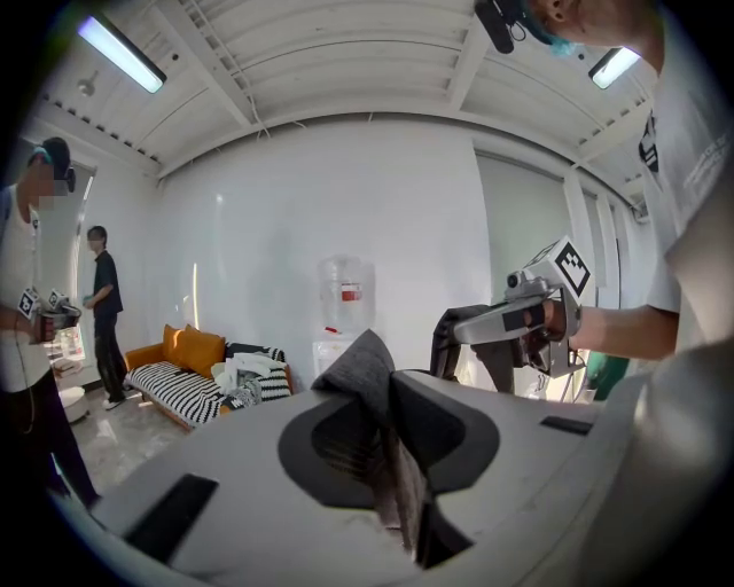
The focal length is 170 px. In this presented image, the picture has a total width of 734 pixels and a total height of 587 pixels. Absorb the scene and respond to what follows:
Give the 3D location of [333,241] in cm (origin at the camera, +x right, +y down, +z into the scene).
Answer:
(-30.4, -35.9, 122.7)

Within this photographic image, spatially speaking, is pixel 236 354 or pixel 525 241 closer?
pixel 236 354

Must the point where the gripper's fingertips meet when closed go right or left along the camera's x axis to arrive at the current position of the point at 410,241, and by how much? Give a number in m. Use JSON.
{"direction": "right", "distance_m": 0.249}

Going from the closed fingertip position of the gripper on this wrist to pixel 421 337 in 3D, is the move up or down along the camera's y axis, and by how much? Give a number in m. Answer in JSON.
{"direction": "down", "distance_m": 0.295}

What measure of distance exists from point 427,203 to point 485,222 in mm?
506

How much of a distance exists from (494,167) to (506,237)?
0.729 meters

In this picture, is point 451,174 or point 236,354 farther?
point 451,174

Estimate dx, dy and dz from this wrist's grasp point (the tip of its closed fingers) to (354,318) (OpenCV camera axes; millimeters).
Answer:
(-122, 112, 887)

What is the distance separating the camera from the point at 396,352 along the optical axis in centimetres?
121.6

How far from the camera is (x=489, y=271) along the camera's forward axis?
3.955 ft

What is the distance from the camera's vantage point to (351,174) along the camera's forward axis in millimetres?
1222

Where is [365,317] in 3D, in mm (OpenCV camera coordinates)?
(-65, 193, 1219)

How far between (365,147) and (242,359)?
6.160 ft

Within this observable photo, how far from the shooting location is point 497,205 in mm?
1253

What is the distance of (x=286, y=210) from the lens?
123.6 centimetres

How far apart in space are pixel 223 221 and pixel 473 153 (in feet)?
7.817

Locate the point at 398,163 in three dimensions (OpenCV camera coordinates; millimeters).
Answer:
(194, -1027, 1211)

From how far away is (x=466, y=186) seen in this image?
1199 mm

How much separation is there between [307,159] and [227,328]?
5.383 ft

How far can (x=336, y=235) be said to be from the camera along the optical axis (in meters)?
1.227

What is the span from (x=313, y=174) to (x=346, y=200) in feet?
1.288

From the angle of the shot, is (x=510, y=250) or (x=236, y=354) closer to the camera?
(x=236, y=354)

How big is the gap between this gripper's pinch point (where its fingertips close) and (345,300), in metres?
0.854

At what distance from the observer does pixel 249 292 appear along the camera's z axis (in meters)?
1.246

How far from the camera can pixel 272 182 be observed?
123.8 centimetres
